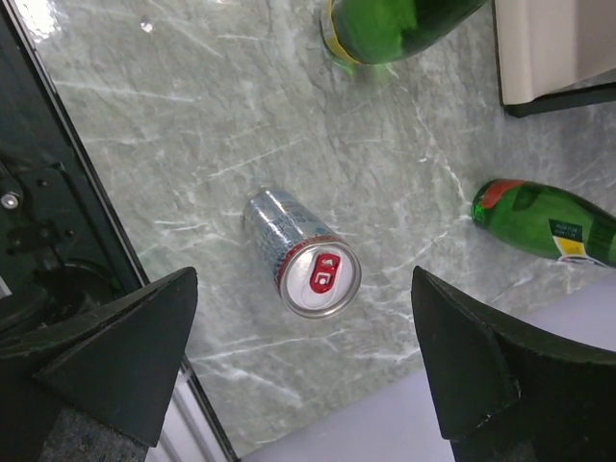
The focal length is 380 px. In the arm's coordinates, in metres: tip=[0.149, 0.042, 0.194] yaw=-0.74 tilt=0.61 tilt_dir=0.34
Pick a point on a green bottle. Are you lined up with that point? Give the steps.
Green bottle: pixel (544, 220)
Spot straight below the gripper: (240, 178)
Gap right in the image ~ 0.254 m
Gap up in the image ~ -0.038 m
Image right, in the arm's axes = (cos(yaw), sin(yaw)) = (cos(-0.74), sin(-0.74)) = (0.738, -0.674)
Image up, in the arm's axes = (-sin(yaw), cos(yaw)) = (0.674, 0.738)
Move = gap right * image right + gap up * image up = 0.254 * (0.738, -0.674) + (-0.038) * (0.674, 0.738) = (0.162, -0.199) m
Goal = tip + move = (0.149, 0.042) + (0.162, -0.199) = (0.311, -0.157) m
Length of the move = sqrt(0.162**2 + (-0.199)**2) = 0.257 m
Lined up (within 0.02 m)? 0.257 >= 0.02, so no
